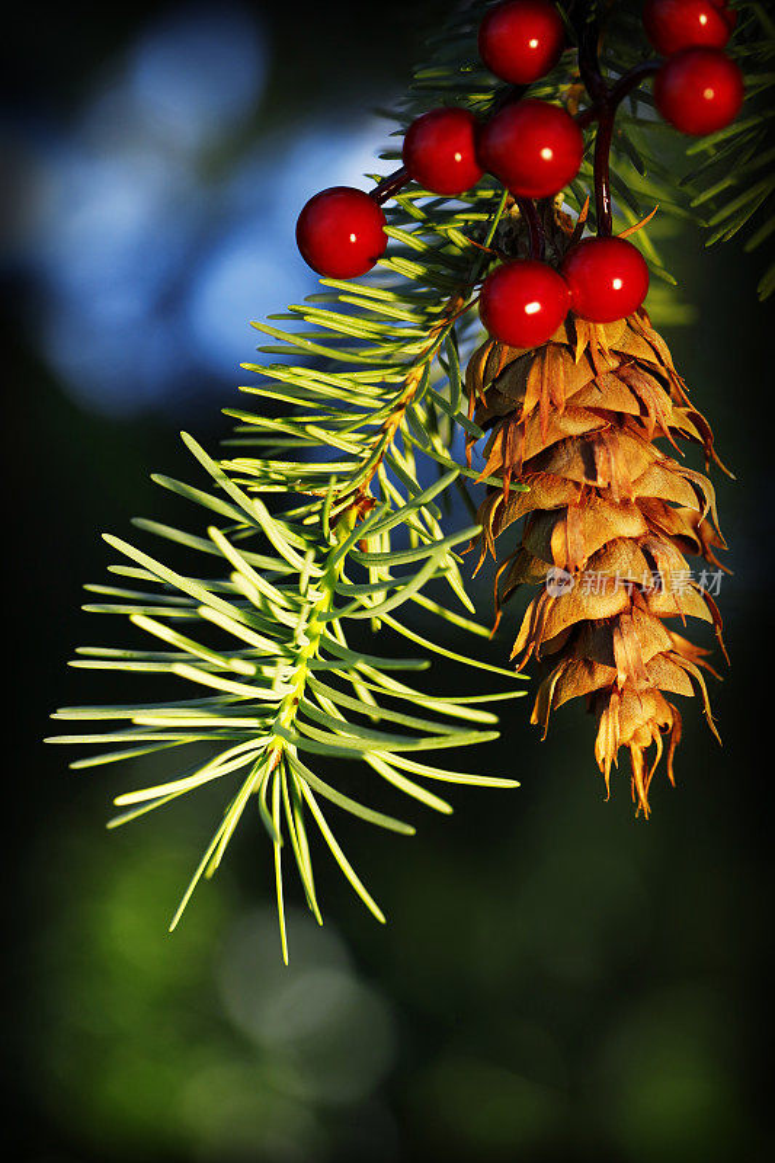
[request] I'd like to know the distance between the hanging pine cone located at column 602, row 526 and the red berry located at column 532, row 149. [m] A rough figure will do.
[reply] The distance of the hanging pine cone located at column 602, row 526 from the red berry located at column 532, row 149 is about 0.05 metres.
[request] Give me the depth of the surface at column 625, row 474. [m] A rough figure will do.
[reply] The distance from the camera to the surface at column 625, row 474 is 0.14 metres.
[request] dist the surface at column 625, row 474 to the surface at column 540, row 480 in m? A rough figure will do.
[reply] Taking depth into account, the surface at column 625, row 474 and the surface at column 540, row 480 are 0.01 metres apart.
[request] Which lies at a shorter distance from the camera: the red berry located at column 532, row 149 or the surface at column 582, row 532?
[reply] Of the red berry located at column 532, row 149 and the surface at column 582, row 532, nearest the camera position is the red berry located at column 532, row 149.
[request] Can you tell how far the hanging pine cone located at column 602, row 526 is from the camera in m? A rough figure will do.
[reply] In this image, the depth of the hanging pine cone located at column 602, row 526 is roughly 0.14 metres.
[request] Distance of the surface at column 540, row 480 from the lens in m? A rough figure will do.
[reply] Measured from the camera, the surface at column 540, row 480 is 0.15 metres away.
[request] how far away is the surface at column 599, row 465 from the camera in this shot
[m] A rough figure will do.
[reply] From the viewpoint of this photo, the surface at column 599, row 465 is 0.14 metres away.
